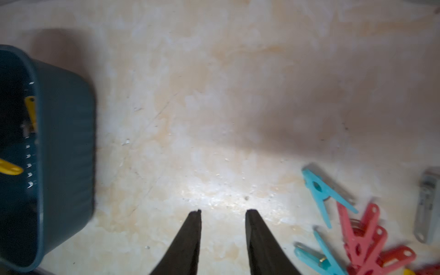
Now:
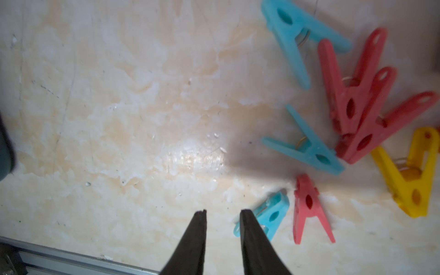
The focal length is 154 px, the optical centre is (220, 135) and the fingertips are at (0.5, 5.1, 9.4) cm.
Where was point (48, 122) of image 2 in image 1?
[131, 196]
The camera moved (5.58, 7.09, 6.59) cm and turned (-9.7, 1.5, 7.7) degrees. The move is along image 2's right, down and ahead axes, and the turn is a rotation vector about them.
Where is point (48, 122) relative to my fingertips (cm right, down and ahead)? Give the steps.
Same point in image 1: (131, 196)
Lens distortion: small
Without the rotation = (131, 196) rotated by (9.7, -1.5, -7.7) degrees = (138, 179)
Parallax in x = 138 - 48 = 90 px
Pixels from centre = 138 - 220 = -82 px
Depth = (focal length × move right - pixels from centre × move ahead) / parallax = (154 × 5.58 - (-82) × 6.59) / 90 = (859.32 - (-540.38)) / 90 = 1399.7 / 90 = 15.6 cm
Right of the camera = (x - centre x) × depth / focal length = (48 - 220) × 15.6 / 154 = -17.4 cm
Down from the camera = (y - centre y) × depth / focal length = (122 - 135) × 15.6 / 154 = -1.3 cm
From the fingertips = (right, down, depth) - fingertips = (-17.4, -1.3, 15.6) - (0.5, 5.1, 9.4) = (-17.9, -6.4, 6.2) cm
If I closed now, would that point be between the fingertips? no
